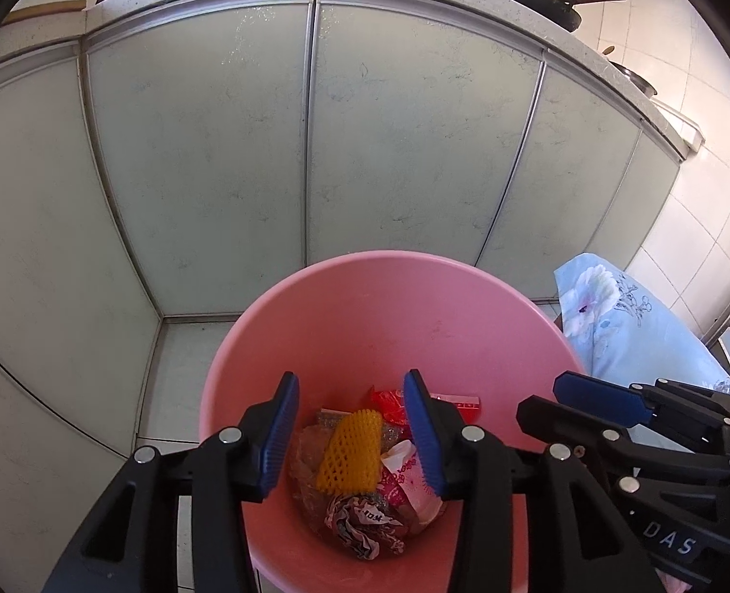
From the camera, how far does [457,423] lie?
0.085 meters

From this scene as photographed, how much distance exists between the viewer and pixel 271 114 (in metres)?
0.376

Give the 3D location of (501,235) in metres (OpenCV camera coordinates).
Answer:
(0.318, -0.142, 0.634)

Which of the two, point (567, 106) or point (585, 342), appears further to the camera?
point (567, 106)

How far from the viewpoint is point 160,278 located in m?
0.550

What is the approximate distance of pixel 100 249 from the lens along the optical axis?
0.372m

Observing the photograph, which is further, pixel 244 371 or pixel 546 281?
pixel 546 281

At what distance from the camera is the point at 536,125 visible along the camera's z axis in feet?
1.429

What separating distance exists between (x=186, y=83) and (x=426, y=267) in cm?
43.3

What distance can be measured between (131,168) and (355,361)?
0.491 metres

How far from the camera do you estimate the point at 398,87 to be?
375 mm

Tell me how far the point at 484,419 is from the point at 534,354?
87 millimetres

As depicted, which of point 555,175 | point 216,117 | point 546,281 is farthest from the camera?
point 546,281

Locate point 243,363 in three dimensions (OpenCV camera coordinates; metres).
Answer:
(-0.064, 0.035, 0.146)

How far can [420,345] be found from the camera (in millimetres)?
261

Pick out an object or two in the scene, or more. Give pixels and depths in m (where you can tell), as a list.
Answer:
- yellow foam net sleeve [350, 451]
- pink bucket [384, 308]: 0.235 m
- speckled stone counter [595, 59]
- dark pan [540, 0]
- crinkled red plastic wrapper [391, 403]: 0.266 m

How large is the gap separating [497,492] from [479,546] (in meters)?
0.016

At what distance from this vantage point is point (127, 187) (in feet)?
1.260
